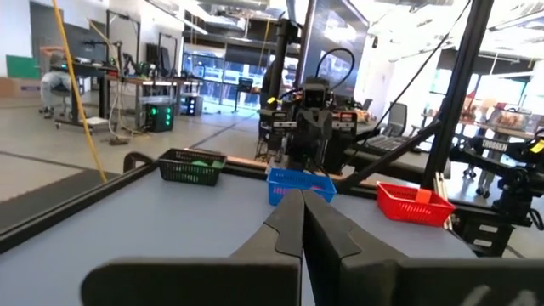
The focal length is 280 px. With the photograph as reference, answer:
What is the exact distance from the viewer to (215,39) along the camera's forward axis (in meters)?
5.387

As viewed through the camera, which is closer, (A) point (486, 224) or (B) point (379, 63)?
(A) point (486, 224)

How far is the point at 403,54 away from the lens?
4621 millimetres

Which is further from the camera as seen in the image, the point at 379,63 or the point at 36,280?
the point at 379,63

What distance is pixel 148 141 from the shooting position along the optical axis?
13.293ft

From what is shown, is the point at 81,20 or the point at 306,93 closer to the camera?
the point at 306,93

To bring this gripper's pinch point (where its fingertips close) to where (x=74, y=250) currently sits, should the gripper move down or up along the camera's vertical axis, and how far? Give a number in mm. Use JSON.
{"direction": "down", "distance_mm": 110}

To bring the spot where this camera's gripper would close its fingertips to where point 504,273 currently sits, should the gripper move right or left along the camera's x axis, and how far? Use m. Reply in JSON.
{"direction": "right", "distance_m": 0.019}

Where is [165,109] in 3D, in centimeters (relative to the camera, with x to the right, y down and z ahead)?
(-191.8, -82.0, 483.4)

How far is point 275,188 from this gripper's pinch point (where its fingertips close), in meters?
0.491

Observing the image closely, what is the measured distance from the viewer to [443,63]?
176.50 inches

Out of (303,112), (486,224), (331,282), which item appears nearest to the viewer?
(331,282)

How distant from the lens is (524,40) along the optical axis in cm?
411.5

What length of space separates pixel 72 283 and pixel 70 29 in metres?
4.797

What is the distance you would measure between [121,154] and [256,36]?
11.514 feet

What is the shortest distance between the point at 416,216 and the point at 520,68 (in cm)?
521.6

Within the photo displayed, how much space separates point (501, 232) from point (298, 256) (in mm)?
931

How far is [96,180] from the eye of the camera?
2.551 metres

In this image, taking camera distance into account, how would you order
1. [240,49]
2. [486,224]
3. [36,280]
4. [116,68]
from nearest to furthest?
[36,280] → [486,224] → [116,68] → [240,49]

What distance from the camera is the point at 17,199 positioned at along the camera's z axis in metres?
2.022

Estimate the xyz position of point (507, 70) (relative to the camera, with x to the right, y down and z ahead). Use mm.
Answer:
(3679, -1336, 4287)

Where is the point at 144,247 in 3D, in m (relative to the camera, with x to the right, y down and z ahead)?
(-0.191, 0.135, 0.400)

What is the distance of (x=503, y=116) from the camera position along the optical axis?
380.3cm

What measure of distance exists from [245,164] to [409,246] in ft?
1.576

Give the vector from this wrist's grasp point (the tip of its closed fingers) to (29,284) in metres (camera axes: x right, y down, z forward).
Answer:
(-0.286, 0.126, 0.197)

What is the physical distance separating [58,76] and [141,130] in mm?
1526

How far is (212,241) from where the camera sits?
0.442 m
